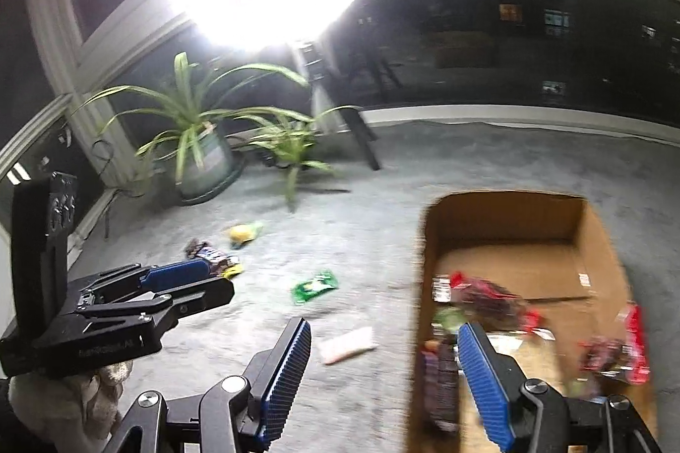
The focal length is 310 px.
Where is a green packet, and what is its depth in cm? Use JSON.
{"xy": [314, 286], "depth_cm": 32.0}
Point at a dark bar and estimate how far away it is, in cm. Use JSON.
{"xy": [442, 390], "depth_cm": 18.4}
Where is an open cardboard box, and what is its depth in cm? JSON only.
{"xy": [598, 252], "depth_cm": 23.1}
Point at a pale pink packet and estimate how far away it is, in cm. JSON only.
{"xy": [348, 346], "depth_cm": 26.8}
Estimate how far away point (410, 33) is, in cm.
42.0
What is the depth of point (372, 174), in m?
0.434
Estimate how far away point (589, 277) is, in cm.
24.7
